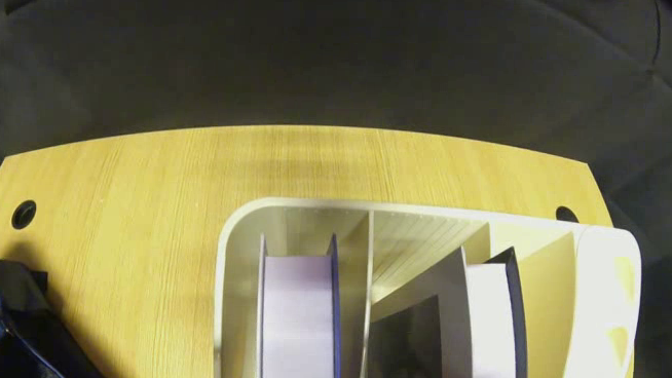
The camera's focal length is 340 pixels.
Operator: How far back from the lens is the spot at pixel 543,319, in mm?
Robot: Maybe 225 millimeters.
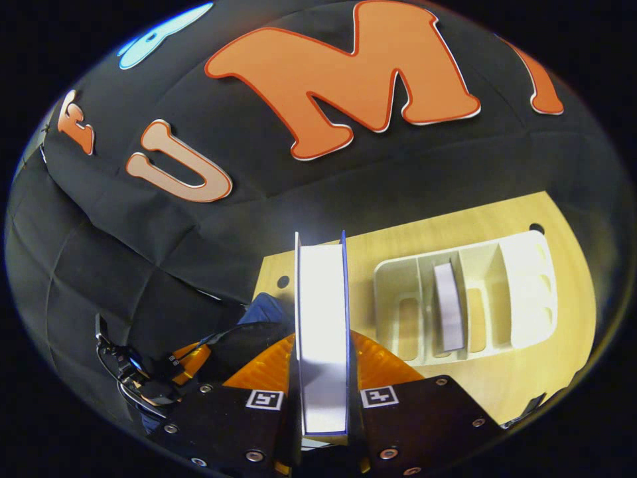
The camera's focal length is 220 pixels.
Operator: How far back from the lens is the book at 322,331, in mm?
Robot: Maybe 112 millimeters.
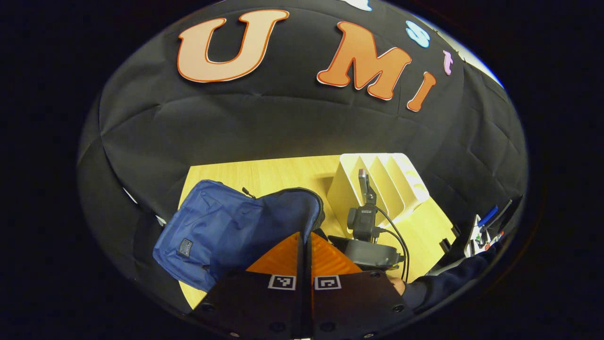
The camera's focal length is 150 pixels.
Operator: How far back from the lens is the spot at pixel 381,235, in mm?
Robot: Maybe 458 millimeters.
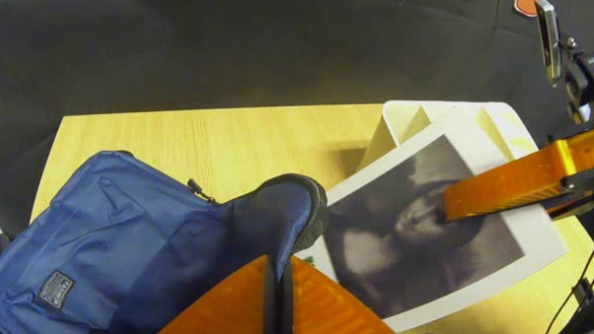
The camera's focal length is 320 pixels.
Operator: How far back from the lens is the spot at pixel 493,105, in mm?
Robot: Maybe 549 millimeters.
